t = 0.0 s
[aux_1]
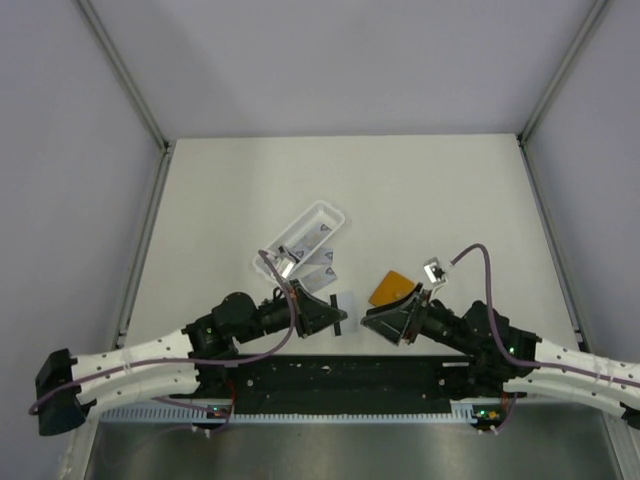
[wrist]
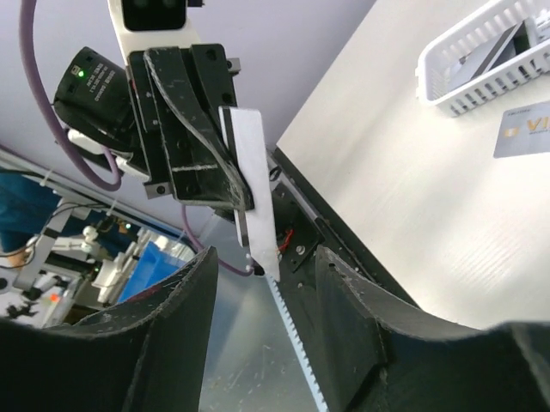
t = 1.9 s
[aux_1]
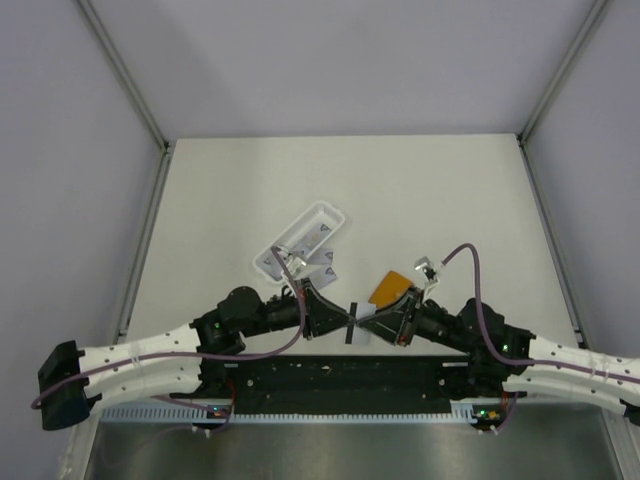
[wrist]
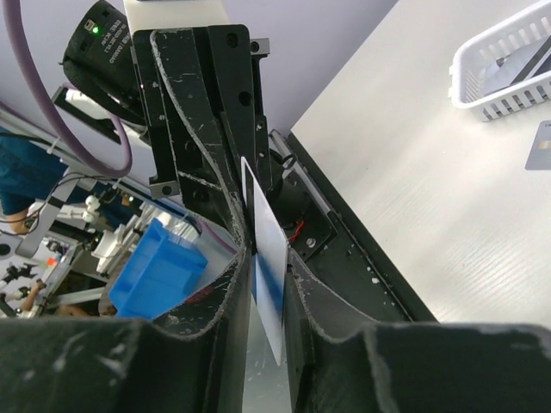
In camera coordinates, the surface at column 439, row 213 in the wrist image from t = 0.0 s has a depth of 34 cm.
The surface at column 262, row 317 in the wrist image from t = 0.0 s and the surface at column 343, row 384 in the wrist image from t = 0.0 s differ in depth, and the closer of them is the surface at column 343, row 384 in the wrist image from t = 0.0 s.
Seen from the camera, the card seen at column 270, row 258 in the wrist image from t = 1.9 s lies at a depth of 14 cm.
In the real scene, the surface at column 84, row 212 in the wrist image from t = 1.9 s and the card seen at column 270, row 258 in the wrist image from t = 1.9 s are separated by 127 cm, point to point.
